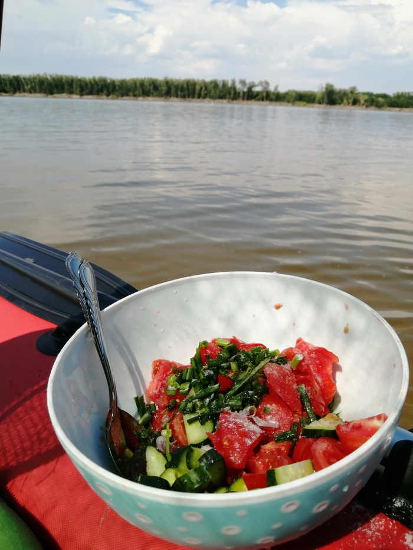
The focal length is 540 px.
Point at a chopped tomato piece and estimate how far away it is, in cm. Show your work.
Location: (318, 366)
Edges: (301, 338), (333, 397)
Apparent span = sqrt((333 - 301)^2 + (397 - 338)^2) = 67 px
True span ≈ 4.3 cm
Depth = focal length * true span / apparent span = 540 * 4.3 / 67 = 34.7 cm
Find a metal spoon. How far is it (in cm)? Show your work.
Location: (115, 415)
Edges: (73, 250), (131, 477)
Apparent span = sqrt((131 - 73)^2 + (477 - 250)^2) = 234 px
True span ≈ 14.1 cm
Depth = focal length * true span / apparent span = 540 * 14.1 / 234 = 32.5 cm
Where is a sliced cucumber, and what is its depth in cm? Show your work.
Location: (289, 473)
Edges: (266, 479), (312, 465)
Apparent span = sqrt((312 - 266)^2 + (479 - 465)^2) = 48 px
True span ≈ 2.3 cm
Depth = focal length * true span / apparent span = 540 * 2.3 / 48 = 25.9 cm
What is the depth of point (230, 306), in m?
0.403
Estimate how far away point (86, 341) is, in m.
0.328
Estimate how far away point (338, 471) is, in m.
0.228
